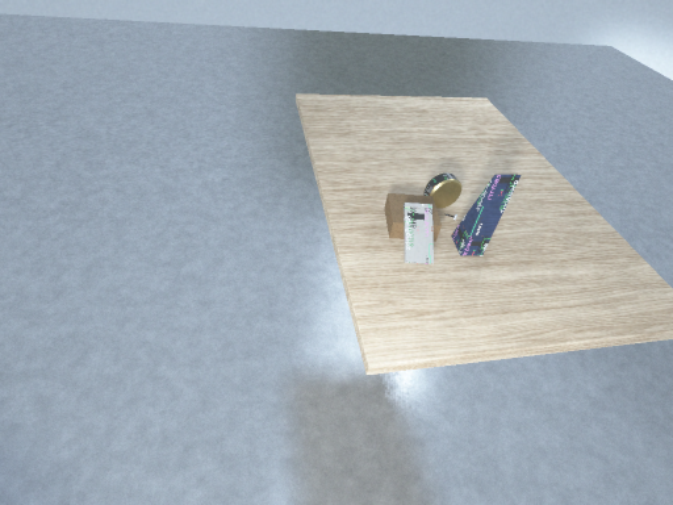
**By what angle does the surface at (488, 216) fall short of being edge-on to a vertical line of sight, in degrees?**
0°

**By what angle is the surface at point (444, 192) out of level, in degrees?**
90°

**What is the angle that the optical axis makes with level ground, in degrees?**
44°

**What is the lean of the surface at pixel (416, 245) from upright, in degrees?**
59°

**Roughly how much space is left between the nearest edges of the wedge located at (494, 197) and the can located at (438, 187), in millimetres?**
91 mm

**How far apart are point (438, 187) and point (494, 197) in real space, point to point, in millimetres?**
182 mm

